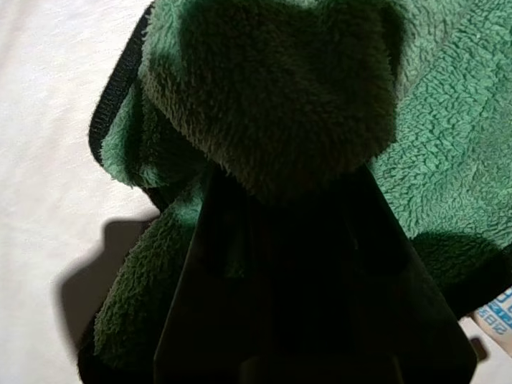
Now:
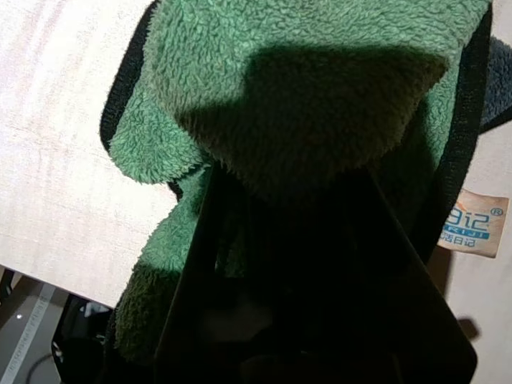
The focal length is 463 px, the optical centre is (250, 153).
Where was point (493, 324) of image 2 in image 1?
out of view
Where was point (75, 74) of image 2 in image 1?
hidden
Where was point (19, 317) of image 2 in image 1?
out of view
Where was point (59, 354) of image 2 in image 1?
hidden
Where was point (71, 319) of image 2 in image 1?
hidden
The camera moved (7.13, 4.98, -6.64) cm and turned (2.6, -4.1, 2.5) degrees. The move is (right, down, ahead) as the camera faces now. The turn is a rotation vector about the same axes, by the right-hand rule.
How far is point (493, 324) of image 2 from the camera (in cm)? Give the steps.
In image 1: out of view, so can't triangulate
Depth ≈ 21.4 cm
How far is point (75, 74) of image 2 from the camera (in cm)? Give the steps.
In image 1: hidden, so can't triangulate
Depth ≈ 21.6 cm
